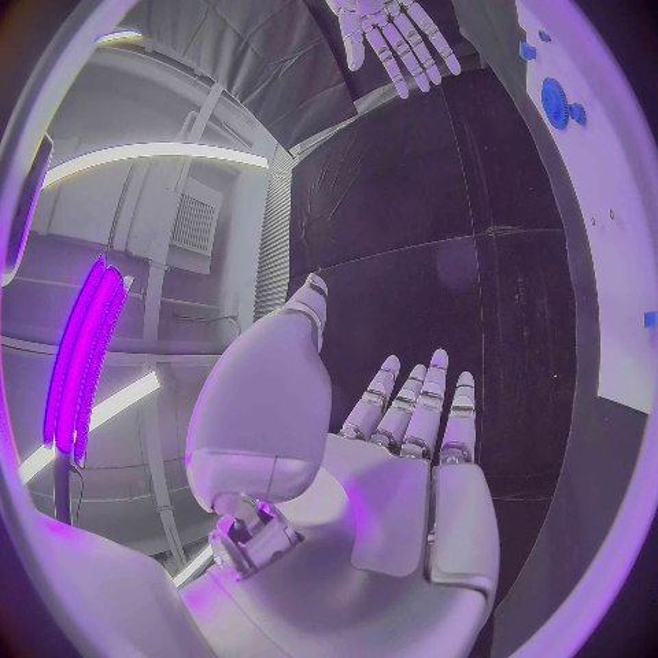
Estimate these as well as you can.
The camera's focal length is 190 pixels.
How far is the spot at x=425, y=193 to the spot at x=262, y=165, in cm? About 177.4 centimetres.
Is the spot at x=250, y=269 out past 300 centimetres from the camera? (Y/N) N
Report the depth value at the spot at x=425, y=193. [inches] Around 24.7 inches.
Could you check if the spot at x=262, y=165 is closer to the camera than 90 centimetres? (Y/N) N
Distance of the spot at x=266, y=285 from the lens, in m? Roughly 1.437 metres from the viewpoint.
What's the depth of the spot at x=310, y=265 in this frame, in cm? That's 106.5 centimetres.
